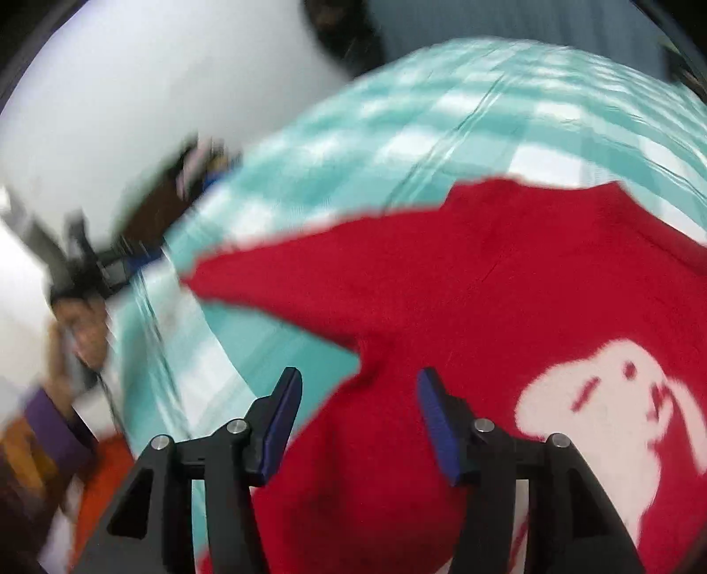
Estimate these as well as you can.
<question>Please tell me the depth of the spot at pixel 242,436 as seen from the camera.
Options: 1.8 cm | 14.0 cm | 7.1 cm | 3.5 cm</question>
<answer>7.1 cm</answer>
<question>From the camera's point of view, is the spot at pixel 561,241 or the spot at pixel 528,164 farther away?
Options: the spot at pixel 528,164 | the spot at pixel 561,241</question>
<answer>the spot at pixel 528,164</answer>
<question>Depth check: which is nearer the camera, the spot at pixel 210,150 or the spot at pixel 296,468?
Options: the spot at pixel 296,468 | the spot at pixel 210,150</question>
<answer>the spot at pixel 296,468</answer>
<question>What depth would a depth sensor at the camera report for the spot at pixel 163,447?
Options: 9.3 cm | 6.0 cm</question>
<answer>6.0 cm</answer>
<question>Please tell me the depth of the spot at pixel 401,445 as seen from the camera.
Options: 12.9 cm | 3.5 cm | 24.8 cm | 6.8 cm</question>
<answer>12.9 cm</answer>
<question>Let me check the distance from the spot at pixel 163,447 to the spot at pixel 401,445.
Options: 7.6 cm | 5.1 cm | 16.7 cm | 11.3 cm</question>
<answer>11.3 cm</answer>
